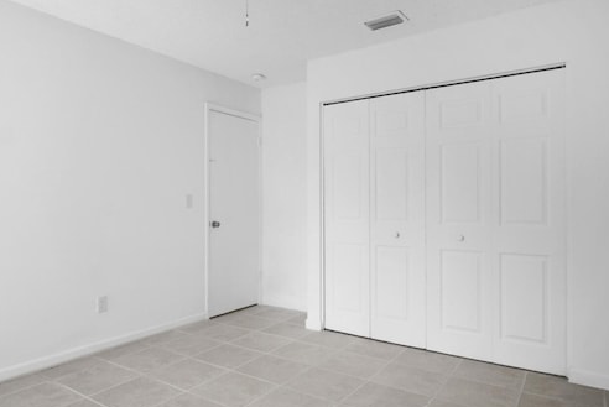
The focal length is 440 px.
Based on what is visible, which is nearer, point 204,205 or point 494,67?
point 494,67

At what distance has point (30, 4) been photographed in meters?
2.79

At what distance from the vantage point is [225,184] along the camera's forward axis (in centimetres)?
451

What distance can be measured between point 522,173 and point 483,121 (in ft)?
1.51

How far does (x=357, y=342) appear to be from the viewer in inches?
145

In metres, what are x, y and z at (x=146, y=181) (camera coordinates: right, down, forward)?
(-1.37, -0.19, 3.67)

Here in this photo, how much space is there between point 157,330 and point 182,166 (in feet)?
4.95

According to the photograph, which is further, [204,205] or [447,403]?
[204,205]

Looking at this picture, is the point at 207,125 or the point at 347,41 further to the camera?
the point at 207,125

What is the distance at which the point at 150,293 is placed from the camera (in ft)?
12.2

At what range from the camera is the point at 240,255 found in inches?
185

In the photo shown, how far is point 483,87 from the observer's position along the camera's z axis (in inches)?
129

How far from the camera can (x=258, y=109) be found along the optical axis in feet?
16.2

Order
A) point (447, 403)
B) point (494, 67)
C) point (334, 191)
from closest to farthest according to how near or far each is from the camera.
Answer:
point (447, 403), point (494, 67), point (334, 191)

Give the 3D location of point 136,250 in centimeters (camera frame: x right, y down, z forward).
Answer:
(-143, 40, 359)

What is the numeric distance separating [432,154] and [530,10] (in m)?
1.13

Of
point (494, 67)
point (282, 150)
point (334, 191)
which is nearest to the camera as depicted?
point (494, 67)

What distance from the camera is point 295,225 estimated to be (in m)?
4.73

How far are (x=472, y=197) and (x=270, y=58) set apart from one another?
210 centimetres

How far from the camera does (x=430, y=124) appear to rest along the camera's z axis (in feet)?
11.4

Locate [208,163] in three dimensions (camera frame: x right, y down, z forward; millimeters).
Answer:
(-964, -396, 4282)

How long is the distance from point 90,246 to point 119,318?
2.16 ft

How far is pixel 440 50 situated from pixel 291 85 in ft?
5.91
